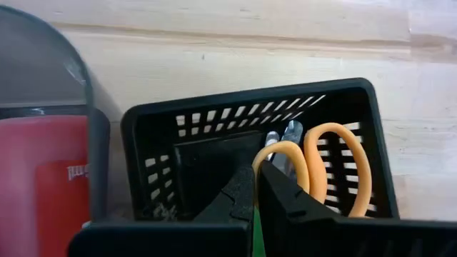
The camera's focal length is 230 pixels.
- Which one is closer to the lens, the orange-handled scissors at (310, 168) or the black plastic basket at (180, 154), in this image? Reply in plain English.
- Looks like the orange-handled scissors.
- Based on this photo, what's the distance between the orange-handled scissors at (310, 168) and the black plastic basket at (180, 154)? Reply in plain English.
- Approximately 7.4 centimeters.
